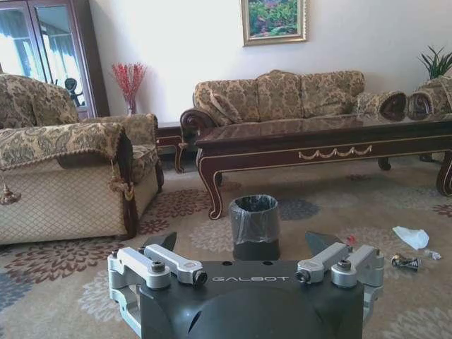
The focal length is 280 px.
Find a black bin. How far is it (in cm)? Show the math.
Location: (255, 218)
Endpoints: (232, 230), (279, 226)
Apparent size = √((279 − 232)² + (230 − 226)²) = 47 px
Actual size ≈ 20.5 cm
Depth = focal length × actual size / apparent size = 280 × 20.5 / 47 = 122.1 cm
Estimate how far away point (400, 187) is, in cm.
202.7
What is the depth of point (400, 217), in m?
1.58
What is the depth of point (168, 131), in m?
2.86
